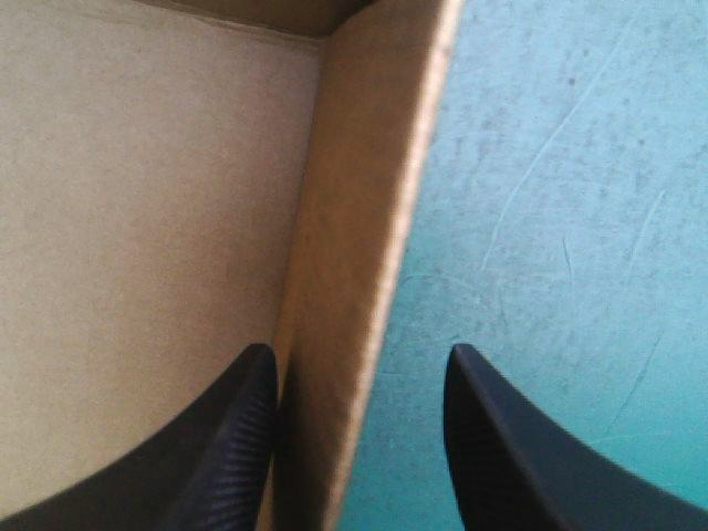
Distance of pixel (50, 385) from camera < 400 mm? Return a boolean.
true
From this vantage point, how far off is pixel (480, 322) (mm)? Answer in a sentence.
The camera is separated from pixel (480, 322) by 186 mm.
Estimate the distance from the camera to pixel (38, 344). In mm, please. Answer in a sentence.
Pixel (38, 344) lies at roughly 174 mm from the camera.
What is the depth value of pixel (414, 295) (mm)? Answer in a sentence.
The distance from the camera to pixel (414, 295) is 183 mm.
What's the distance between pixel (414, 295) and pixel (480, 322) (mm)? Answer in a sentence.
Taking depth into account, pixel (414, 295) and pixel (480, 322) are 25 mm apart.
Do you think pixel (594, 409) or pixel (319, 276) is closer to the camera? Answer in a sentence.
Weighing pixel (594, 409) against pixel (319, 276) for camera distance, the nearer is pixel (319, 276).
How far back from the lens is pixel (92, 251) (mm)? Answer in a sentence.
The camera's distance to pixel (92, 251) comes out to 170 mm.
